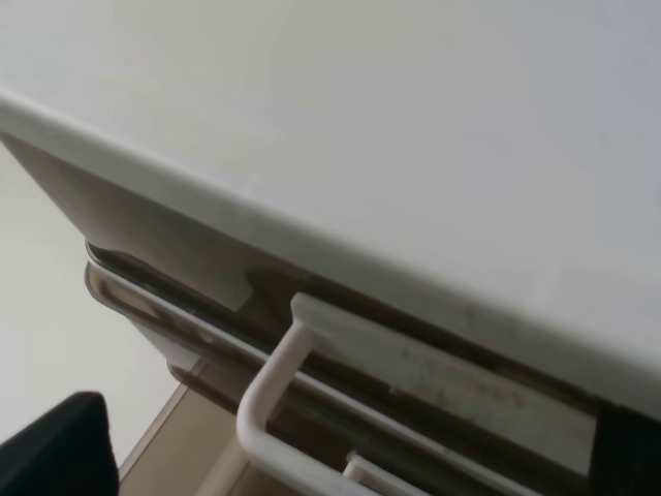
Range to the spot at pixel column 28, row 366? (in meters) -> Around 0.407 m.
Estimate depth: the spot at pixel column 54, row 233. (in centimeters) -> Depth: 45.4 cm.
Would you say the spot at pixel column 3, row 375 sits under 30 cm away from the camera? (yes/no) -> no
